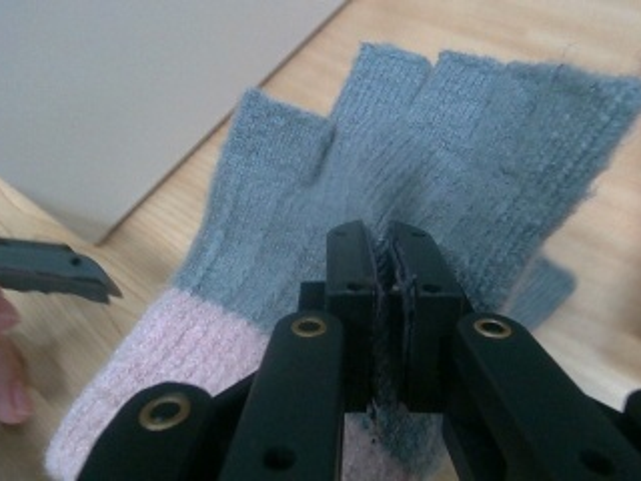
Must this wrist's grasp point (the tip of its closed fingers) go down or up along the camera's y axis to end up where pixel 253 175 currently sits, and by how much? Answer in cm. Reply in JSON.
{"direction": "up", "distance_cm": 2.3}

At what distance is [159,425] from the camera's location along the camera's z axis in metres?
0.053

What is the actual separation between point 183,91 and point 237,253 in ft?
0.533

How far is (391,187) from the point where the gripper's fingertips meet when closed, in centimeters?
2.2

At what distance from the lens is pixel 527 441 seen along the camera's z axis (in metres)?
0.046

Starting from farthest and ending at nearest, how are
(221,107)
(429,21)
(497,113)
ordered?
(429,21), (221,107), (497,113)

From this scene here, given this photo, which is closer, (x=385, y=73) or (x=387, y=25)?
(x=385, y=73)

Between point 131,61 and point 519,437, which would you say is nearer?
point 519,437

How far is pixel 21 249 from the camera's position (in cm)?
14.3

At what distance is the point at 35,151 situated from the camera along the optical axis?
19.1 cm

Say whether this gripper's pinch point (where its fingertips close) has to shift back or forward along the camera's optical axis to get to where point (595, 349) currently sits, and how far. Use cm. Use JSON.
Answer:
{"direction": "forward", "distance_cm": 6.6}

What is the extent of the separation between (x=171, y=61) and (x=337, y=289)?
195mm

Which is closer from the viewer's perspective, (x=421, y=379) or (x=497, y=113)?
(x=421, y=379)

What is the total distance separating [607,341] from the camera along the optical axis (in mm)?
179

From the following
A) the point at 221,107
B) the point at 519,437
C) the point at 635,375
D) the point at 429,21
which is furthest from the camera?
the point at 429,21

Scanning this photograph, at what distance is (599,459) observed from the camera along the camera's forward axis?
4.4 cm

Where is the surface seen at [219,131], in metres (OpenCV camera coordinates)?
(-0.062, -0.068, 0.271)

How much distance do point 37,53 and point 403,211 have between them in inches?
6.39

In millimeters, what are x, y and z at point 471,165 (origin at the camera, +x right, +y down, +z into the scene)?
(36, -18, 102)

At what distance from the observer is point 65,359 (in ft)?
0.698

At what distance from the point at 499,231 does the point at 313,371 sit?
5.8 centimetres

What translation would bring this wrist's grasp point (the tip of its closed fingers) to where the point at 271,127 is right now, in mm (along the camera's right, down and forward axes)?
(-25, -36, 2)

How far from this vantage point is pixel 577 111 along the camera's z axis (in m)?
0.095

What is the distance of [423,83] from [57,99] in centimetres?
15.7

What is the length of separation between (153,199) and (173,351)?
170 millimetres

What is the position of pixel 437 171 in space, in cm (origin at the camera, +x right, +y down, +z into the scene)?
(2.8, -1.7, 10.3)

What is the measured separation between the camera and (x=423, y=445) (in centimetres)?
8.3
